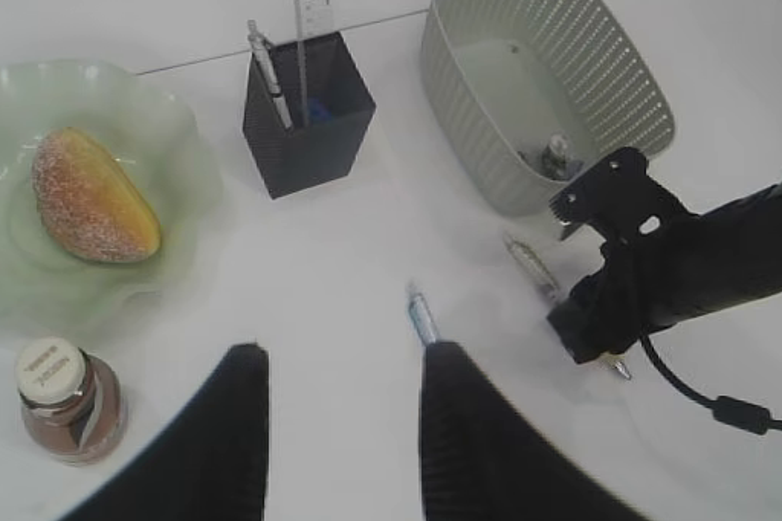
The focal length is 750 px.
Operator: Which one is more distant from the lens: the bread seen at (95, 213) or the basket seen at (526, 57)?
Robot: basket
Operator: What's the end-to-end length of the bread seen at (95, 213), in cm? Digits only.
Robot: 10.9
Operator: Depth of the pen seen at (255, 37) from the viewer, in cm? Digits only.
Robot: 53.4
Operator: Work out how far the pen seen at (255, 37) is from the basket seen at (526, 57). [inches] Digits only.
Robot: 12.7
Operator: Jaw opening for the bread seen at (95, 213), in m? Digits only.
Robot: 0.066
